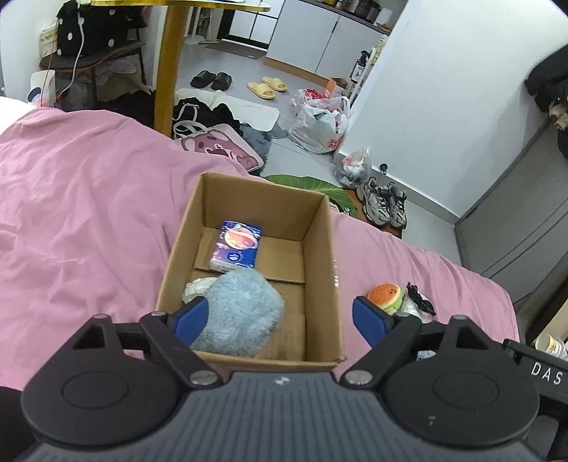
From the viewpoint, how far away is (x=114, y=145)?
1.240 feet

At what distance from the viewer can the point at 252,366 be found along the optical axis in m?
0.183

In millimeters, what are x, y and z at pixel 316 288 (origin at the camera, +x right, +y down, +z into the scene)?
(40, 57, 290)

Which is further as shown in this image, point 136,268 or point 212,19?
point 212,19

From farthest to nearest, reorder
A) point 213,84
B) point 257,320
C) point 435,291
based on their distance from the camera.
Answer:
1. point 213,84
2. point 435,291
3. point 257,320

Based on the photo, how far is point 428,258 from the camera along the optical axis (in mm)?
457

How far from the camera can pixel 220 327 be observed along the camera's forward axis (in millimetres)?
210

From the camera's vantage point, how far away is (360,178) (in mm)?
1212

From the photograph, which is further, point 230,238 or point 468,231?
point 468,231

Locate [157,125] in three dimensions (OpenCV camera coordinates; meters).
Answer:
(-0.478, -0.434, 0.878)

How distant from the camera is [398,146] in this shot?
1.236 m

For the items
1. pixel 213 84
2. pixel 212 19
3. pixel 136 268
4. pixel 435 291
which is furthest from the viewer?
pixel 212 19

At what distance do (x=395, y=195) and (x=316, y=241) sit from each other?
1.028 m

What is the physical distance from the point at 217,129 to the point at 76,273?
0.972m

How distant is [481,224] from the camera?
3.950ft

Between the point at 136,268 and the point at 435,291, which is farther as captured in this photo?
the point at 435,291

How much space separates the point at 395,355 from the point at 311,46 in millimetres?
2479

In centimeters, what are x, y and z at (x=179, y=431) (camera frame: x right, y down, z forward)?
(-2.1, 3.9, 4.0)

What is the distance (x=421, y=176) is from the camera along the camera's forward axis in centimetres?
131.0

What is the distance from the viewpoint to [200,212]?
1.052 ft

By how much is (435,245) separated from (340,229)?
1138 millimetres

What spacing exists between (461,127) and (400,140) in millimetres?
356

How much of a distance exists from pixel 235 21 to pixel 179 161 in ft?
9.304
